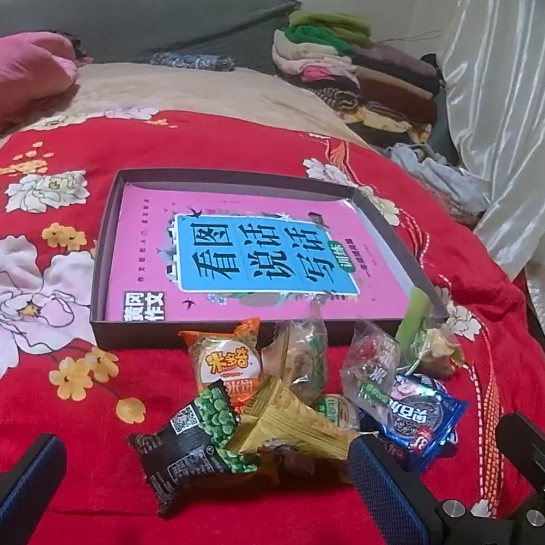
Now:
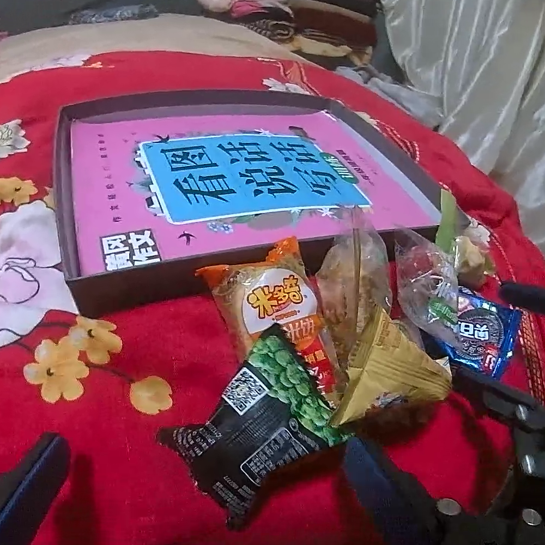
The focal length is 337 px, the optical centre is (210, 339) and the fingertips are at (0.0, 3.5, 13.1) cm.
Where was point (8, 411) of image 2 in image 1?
[32, 398]
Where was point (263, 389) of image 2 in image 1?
[195, 421]
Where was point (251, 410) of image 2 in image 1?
[184, 433]
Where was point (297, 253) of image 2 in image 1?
[254, 331]
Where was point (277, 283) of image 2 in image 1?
[230, 350]
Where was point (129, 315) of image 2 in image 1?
[129, 354]
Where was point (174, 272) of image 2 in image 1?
[167, 331]
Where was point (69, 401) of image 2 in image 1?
[74, 401]
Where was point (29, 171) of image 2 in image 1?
[83, 223]
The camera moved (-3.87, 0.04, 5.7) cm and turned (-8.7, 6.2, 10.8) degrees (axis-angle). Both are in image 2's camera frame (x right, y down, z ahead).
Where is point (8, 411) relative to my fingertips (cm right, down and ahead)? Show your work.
Match in image 1: (32, 398)
Lens distortion: too large to triangulate
Estimated depth ≈ 12.1 cm
Right of the camera ≈ -8.5 cm
Down from the camera ≈ 3.0 cm
From the fingertips = (right, down, depth) − fingertips = (-8.5, 3.0, 12.1) − (0.0, 3.5, 13.1) = (-8.5, -0.5, -1.0) cm
Between the fingers? no
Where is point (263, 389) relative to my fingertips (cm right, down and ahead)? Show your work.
Match in image 1: (195, 421)
Lens distortion: small
Without the rotation = (195, 421) rotated by (8.7, -6.2, -10.8) degrees = (170, 374)
Shift in x = 170 − 263 = -93 px
Pixels from centre = 170 − 210 = -40 px
Depth = (focal length × move right − pixels from centre × move ahead) ÷ shift = (337 × (-3.87) − (-40) × 5.7) ÷ (-93) = (-1304.19 − (-228)) ÷ (-93) = -1076.19 ÷ (-93) = 11.6 cm
Right of the camera = (x − centre x) × depth ÷ focal length = (263 − 210) × 11.6 ÷ 337 = 1.8 cm
Down from the camera = (y − centre y) × depth ÷ focal length = (389 − 339) × 11.6 ÷ 337 = 1.7 cm
From the fingertips = (right, down, depth) − fingertips = (1.8, 1.7, 11.6) − (0.0, 3.5, 13.1) = (1.8, -1.8, -1.5) cm
Between the fingers? no
